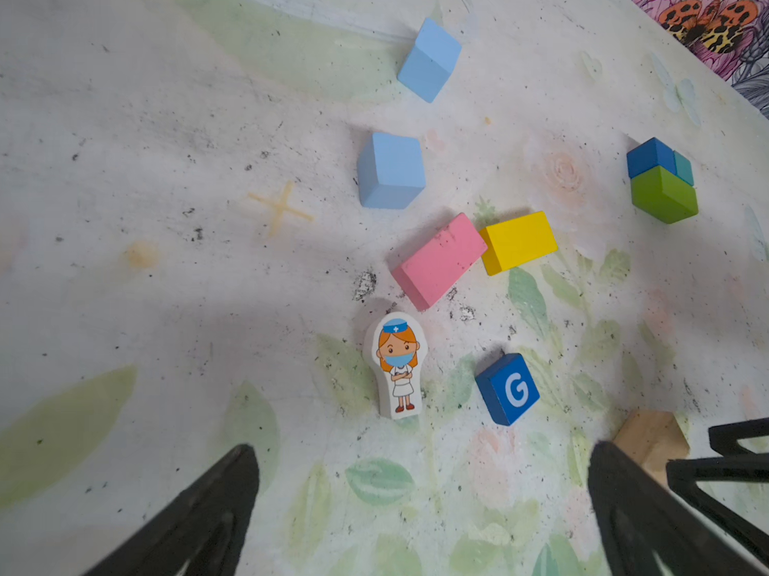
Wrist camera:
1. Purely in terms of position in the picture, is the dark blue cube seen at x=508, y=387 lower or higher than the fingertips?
higher
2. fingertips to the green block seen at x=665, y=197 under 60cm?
yes
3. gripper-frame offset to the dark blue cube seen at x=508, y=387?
right by 5.1cm; down by 6.5cm; forward by 9.3cm
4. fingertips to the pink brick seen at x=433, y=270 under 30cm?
yes
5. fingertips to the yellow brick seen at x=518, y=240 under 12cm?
no
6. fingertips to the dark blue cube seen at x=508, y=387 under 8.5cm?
no
